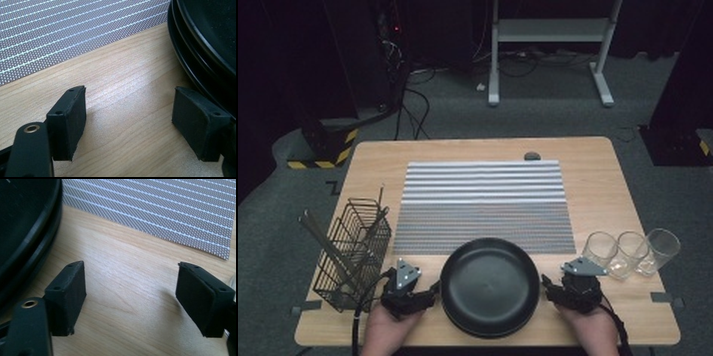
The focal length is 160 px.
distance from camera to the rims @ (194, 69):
9.5 centimeters.
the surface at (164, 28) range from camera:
15.4 centimeters.
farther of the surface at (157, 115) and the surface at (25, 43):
The surface at (25, 43).
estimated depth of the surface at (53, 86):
11.7 centimeters.
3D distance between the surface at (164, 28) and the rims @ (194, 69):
7.5 centimeters.
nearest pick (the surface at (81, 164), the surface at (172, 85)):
The surface at (81, 164).
